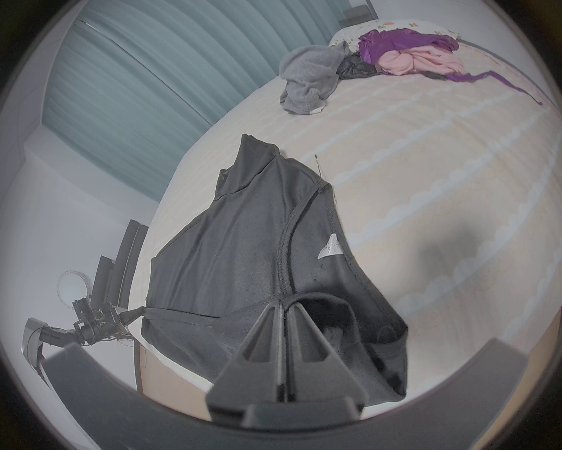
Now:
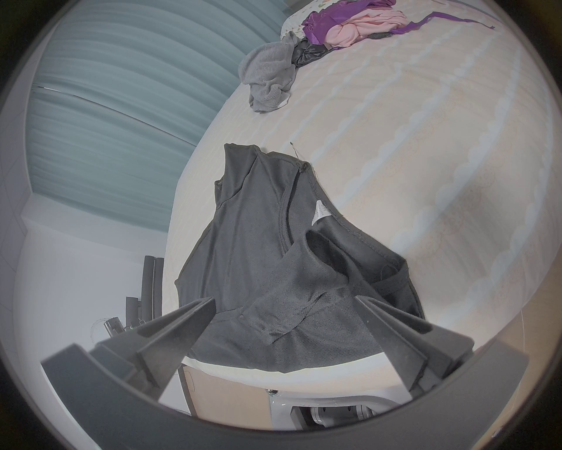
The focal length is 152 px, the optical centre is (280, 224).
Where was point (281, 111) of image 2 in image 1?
[312, 117]
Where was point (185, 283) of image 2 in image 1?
[161, 265]
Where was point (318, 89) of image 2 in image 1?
[359, 108]
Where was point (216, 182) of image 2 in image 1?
[222, 170]
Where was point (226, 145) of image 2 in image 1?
[244, 135]
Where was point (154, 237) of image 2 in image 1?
[145, 204]
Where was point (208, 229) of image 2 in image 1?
[200, 218]
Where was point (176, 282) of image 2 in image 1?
[152, 260]
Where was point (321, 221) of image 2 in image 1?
[330, 258]
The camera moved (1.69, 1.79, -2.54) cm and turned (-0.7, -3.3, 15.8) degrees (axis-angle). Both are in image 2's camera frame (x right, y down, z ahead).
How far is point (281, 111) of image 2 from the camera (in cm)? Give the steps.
Match in image 1: (312, 117)
Lens distortion: too large to triangulate
Estimated depth ≈ 29.4 cm
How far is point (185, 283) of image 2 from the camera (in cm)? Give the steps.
Match in image 1: (161, 265)
Lens distortion: too large to triangulate
Estimated depth ≈ 43.6 cm
